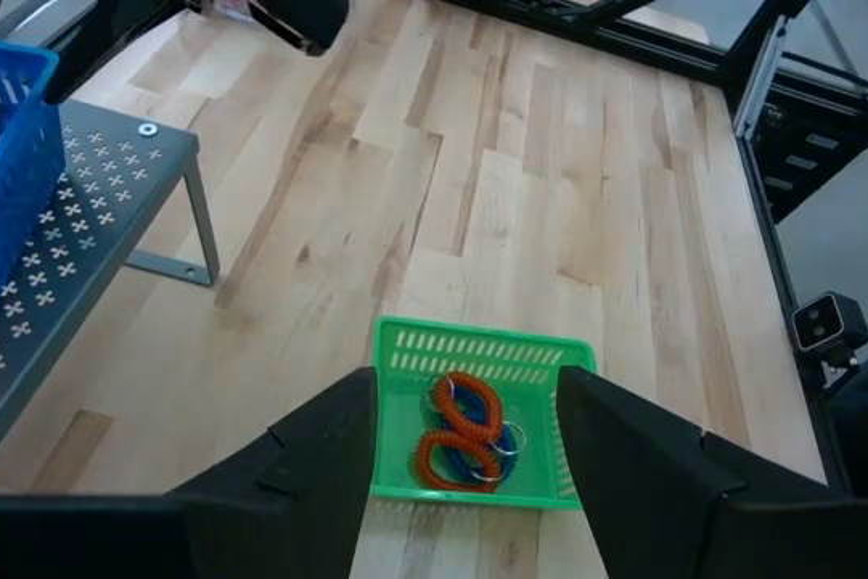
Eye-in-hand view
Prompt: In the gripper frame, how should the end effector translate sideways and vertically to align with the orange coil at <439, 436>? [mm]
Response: 1 mm to the left; 147 mm down

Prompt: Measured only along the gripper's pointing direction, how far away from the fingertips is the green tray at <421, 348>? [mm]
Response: 229 mm

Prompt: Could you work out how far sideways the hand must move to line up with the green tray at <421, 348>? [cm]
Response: 1.2 cm to the left

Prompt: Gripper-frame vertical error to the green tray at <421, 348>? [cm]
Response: 10.2 cm down

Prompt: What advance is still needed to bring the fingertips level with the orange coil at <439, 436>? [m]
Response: 0.190 m

